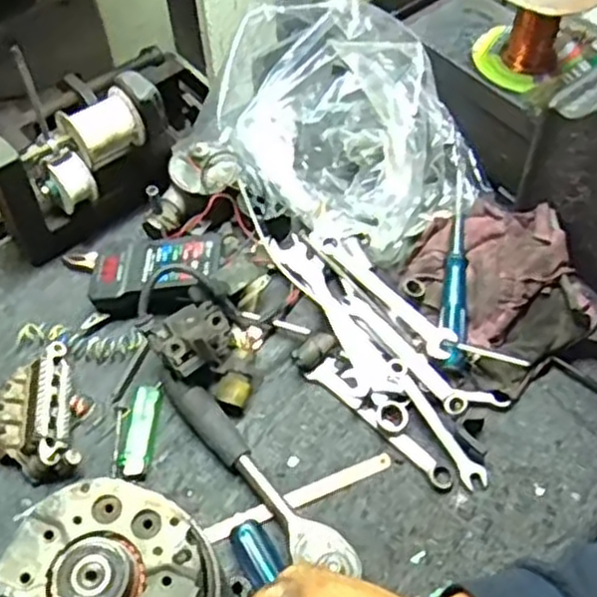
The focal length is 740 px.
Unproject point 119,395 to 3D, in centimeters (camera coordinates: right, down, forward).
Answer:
(-15.3, 8.4, 64.1)

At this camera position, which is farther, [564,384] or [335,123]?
[335,123]

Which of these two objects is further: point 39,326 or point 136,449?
point 39,326

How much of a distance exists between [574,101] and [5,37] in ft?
7.137

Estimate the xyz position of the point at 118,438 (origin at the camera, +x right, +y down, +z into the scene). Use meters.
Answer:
(-0.150, 0.118, 0.624)

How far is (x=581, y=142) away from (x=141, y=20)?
82.8cm

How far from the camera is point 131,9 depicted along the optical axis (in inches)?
46.04

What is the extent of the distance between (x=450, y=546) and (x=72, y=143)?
46.8 cm

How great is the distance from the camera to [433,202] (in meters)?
0.686

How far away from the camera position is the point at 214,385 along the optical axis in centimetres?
64.1

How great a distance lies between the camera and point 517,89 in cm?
64.3

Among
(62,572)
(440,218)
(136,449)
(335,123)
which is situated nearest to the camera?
(62,572)

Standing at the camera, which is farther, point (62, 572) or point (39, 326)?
point (39, 326)

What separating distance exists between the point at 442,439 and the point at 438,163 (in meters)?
0.258

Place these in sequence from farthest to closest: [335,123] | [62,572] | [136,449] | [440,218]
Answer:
[335,123] → [440,218] → [136,449] → [62,572]

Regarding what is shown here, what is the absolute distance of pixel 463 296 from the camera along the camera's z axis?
0.639 metres

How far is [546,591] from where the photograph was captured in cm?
27.6

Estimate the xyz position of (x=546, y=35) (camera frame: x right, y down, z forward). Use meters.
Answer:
(0.220, -0.232, 0.653)

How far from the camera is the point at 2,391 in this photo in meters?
0.633

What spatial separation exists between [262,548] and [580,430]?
28.8 centimetres

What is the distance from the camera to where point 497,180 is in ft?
2.339

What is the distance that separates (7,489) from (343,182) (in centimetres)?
43.6

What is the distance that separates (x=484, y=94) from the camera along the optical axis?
663 mm
